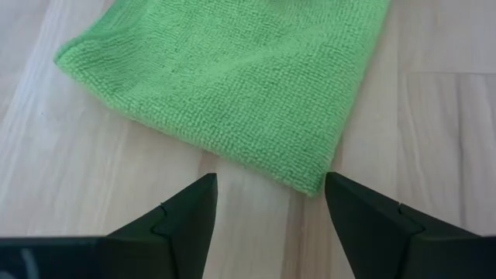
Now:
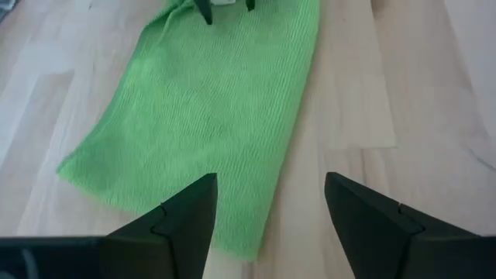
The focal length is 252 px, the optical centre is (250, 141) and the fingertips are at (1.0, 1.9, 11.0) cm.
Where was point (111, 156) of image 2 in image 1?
[127, 49]
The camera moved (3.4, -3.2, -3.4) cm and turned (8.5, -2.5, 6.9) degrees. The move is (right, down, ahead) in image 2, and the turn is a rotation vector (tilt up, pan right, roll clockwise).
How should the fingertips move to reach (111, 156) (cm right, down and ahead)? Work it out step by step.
In image 1: (127, 49)
Lens distortion: small
With the camera's turn undone = (127, 49) rotated by (-8.5, 2.5, -6.9) degrees = (137, 104)
Disparity in y = 104 − 156 = -52 px
Pixels from centre = 104 − 141 = -37 px
Depth = (focal length × move down − pixels from centre × move ahead) ÷ disparity = (252 × (-3.2) − (-37) × (-3.4)) ÷ (-52) = (-806.4 − 125.8) ÷ (-52) = -932.2 ÷ (-52) = 17.9 cm
Right of the camera = (x − centre x) × depth ÷ focal length = (111 − 250) × 17.9 ÷ 252 = -9.9 cm
Down from the camera = (y − centre y) × depth ÷ focal length = (156 − 141) × 17.9 ÷ 252 = 1.1 cm
From the fingertips = (right, down, depth) − fingertips = (-9.9, 1.1, 17.9) − (1.0, 1.9, 11.0) = (-10.9, -0.8, 6.9) cm
Between the fingers? no
